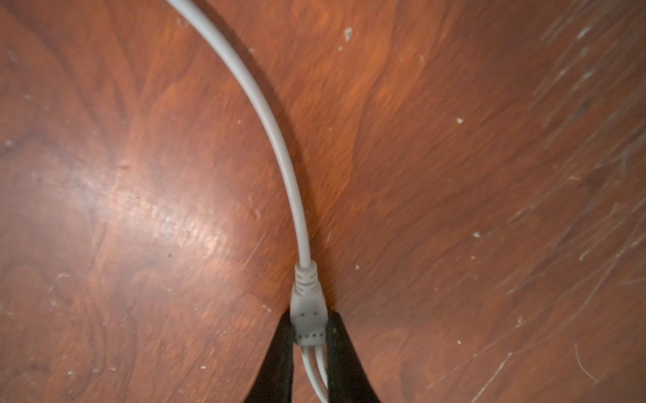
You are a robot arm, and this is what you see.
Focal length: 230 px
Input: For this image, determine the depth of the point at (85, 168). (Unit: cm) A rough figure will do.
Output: 7 cm
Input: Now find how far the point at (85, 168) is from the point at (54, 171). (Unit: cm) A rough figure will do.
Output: 1 cm
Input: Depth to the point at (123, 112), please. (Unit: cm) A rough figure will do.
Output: 7 cm
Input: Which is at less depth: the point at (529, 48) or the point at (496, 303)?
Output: the point at (529, 48)
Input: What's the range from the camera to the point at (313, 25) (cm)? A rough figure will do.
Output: 6 cm
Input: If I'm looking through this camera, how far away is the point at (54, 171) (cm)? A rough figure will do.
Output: 7 cm
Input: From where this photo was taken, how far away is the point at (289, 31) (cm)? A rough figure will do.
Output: 6 cm
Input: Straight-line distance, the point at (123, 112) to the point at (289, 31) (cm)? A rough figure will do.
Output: 5 cm
